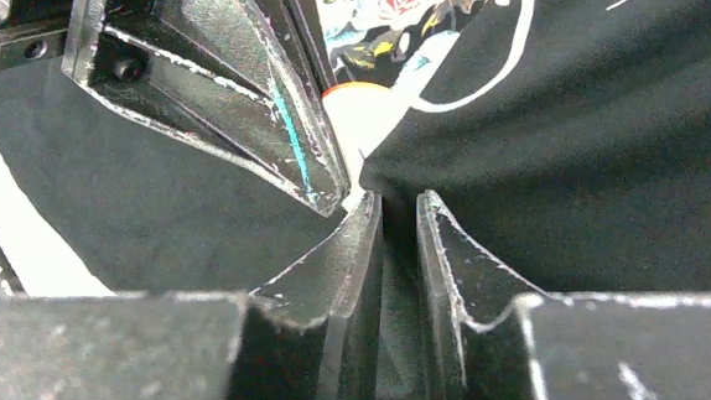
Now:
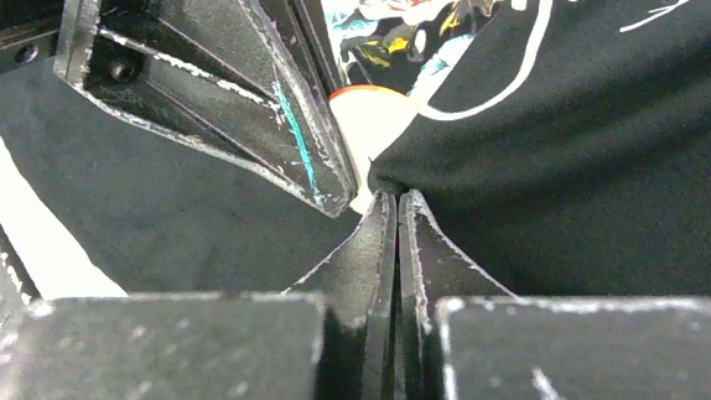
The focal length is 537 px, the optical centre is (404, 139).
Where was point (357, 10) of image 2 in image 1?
[349, 23]
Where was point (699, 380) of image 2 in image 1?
on the gripper
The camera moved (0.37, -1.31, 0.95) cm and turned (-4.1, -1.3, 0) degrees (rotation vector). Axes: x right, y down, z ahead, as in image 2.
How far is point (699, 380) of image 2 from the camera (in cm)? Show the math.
Match in image 1: it moves with the camera, so can't triangulate
Depth ≈ 3.1 cm
